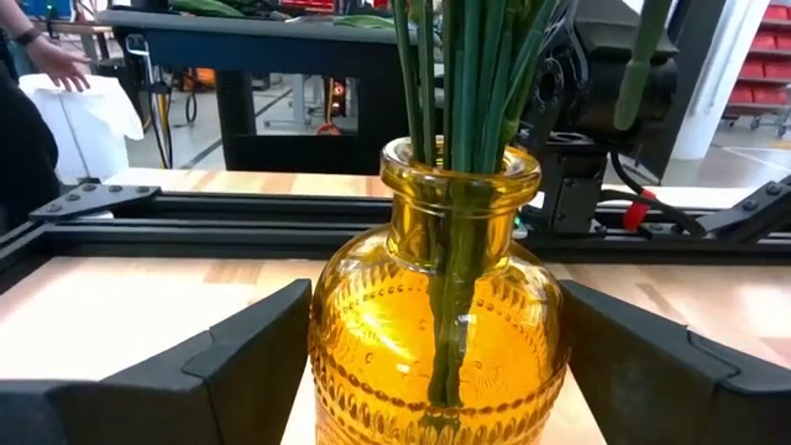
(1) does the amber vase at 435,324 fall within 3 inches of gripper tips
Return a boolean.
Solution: true
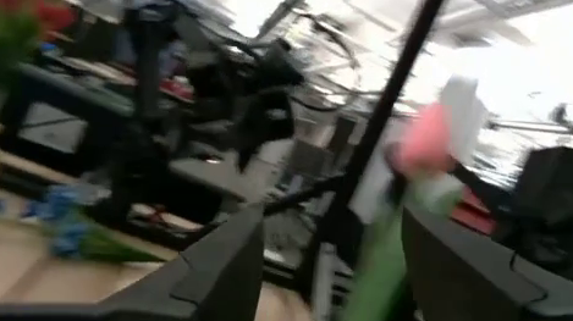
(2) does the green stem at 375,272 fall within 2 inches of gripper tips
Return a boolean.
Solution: false
